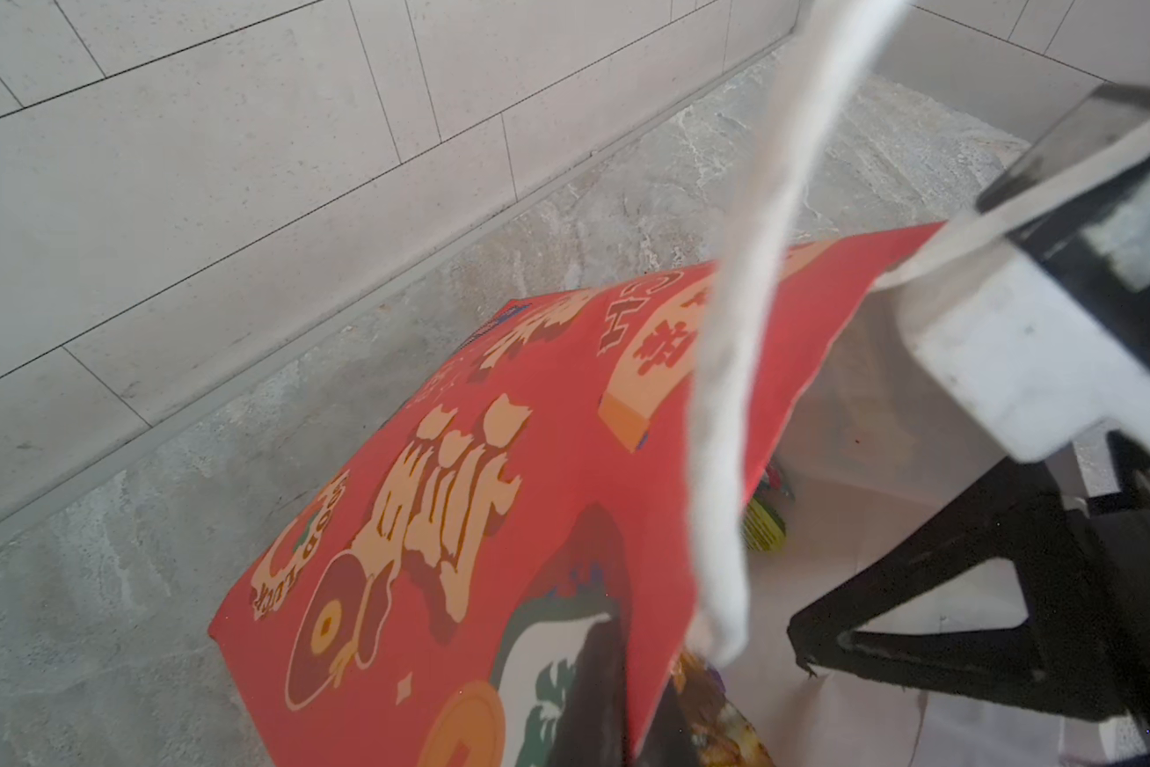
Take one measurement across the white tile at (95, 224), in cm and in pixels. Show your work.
Real size ≈ 12.1 cm
Edge pixels: (50, 102), (126, 307)
Size in pixels = √((126 − 50)² + (307 − 102)²) = 219 px
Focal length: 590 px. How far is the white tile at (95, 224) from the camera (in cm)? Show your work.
Depth = focal length × real size / size in pixels = 590 × 12.1 / 219 = 32.6 cm
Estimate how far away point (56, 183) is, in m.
0.322
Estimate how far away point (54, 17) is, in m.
0.291
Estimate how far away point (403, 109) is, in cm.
44.3
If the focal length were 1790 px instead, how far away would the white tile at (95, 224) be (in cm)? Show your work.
Depth = focal length × real size / size in pixels = 1790 × 12.1 / 219 = 98.9 cm
